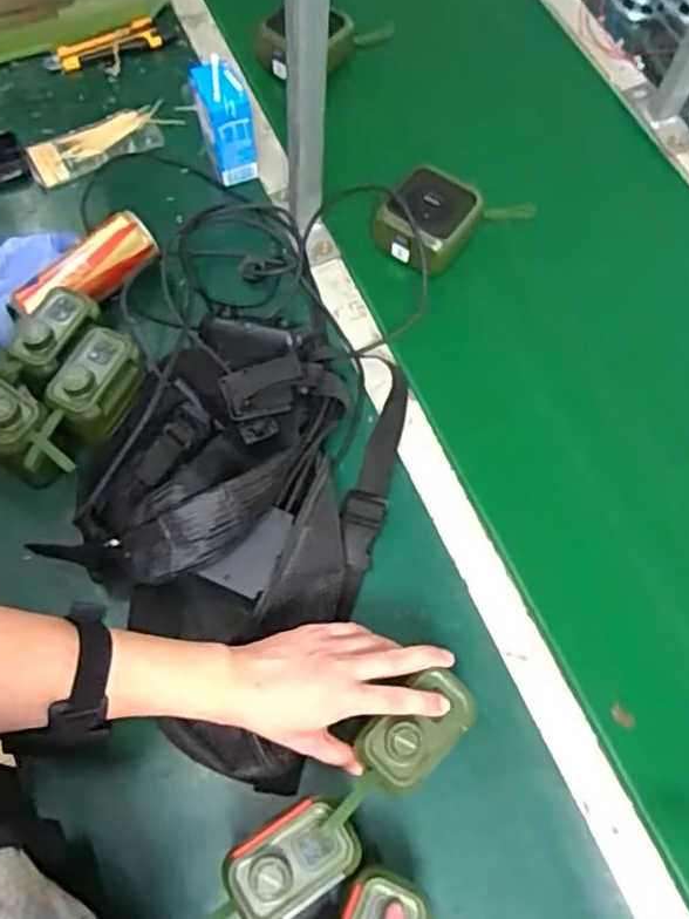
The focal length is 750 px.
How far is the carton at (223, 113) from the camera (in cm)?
80.8
